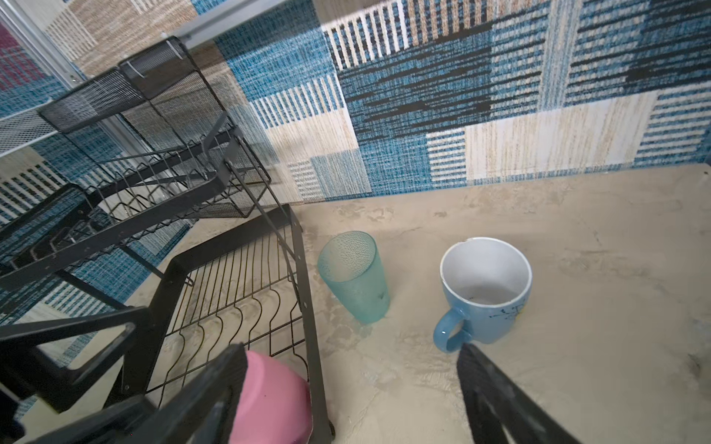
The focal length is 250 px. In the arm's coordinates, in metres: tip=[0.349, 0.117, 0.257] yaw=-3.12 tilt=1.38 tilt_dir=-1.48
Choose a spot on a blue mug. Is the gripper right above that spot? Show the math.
Blue mug: at (485, 270)
Where the gripper would land: below the image
Offset right in the image ~ 0.109 m
Offset up in the image ~ 0.165 m
Image right, in the arm's axes = (cos(yaw), sin(yaw)) = (cos(-3.12), sin(-3.12)) = (-1.000, -0.022)
Image up, in the arm's axes = (-sin(yaw), cos(yaw)) = (0.022, -1.000)
Move = offset right * image right + offset up * image up = 0.109 * (-1.000, -0.022) + 0.165 * (0.022, -1.000) = (-0.105, -0.167) m
New position = tip + move = (0.349, 0.117) + (-0.105, -0.167) = (0.244, -0.050) m
Length of the move = sqrt((-0.105)**2 + (-0.167)**2) = 0.197 m
Lined up (within 0.02 m)? 0.197 >= 0.02, so no
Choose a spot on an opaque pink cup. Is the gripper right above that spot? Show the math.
Opaque pink cup: at (272, 418)
Where the gripper would land: below the image
Offset right in the image ~ -0.126 m
Offset up in the image ~ 0.032 m
Image right, in the arm's axes = (cos(yaw), sin(yaw)) = (cos(-3.12), sin(-3.12)) = (-1.000, -0.022)
Image up, in the arm's axes = (-sin(yaw), cos(yaw)) = (0.022, -1.000)
Move = offset right * image right + offset up * image up = -0.126 * (-1.000, -0.022) + 0.032 * (0.022, -1.000) = (0.127, -0.029) m
New position = tip + move = (0.349, 0.117) + (0.127, -0.029) = (0.476, 0.088) m
Length of the move = sqrt(0.127**2 + (-0.029)**2) = 0.130 m
Lined up (within 0.02 m)? 0.130 >= 0.02, so no
